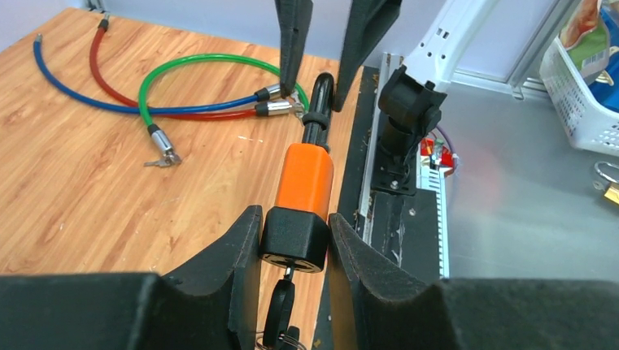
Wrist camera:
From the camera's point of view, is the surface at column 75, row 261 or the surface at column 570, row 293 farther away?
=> The surface at column 75, row 261
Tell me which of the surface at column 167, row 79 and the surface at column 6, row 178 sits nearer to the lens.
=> The surface at column 6, row 178
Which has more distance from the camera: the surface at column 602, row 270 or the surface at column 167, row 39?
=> The surface at column 167, row 39
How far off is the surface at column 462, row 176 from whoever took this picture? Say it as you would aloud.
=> Twenty-three inches
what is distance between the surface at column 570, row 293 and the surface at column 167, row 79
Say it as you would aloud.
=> Twenty-nine inches
